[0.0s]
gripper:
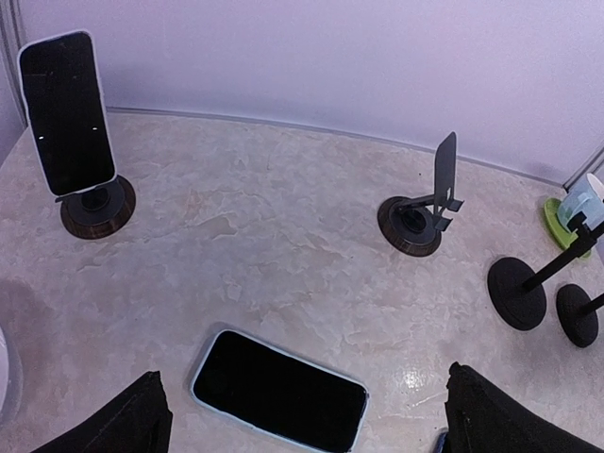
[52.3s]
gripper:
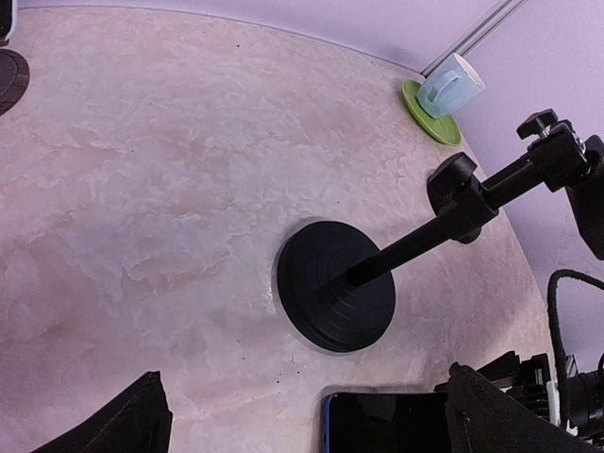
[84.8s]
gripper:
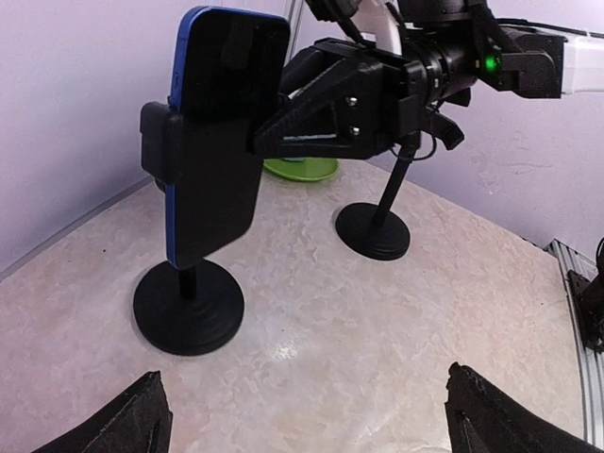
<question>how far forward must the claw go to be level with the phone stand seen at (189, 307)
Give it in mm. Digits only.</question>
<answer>173</answer>
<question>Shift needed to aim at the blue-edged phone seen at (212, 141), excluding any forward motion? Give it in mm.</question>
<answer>left 45 and up 56</answer>
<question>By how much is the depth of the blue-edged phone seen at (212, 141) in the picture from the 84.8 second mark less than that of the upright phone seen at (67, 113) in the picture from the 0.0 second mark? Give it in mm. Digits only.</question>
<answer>73</answer>
